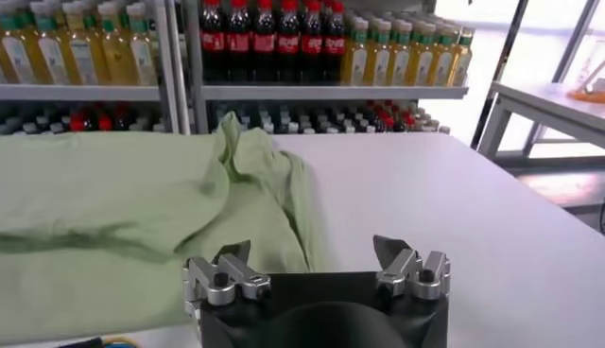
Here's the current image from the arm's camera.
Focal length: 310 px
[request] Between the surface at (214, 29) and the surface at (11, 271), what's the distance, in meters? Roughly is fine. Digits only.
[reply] 0.78
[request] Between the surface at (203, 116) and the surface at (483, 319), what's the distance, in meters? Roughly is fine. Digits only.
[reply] 0.87
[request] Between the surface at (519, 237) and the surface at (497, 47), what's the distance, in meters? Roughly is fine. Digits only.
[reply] 1.71
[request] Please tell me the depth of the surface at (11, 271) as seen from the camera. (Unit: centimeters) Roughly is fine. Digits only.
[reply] 22
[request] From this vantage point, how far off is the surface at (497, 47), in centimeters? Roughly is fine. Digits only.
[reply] 162
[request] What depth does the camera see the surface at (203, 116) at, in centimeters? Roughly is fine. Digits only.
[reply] 93
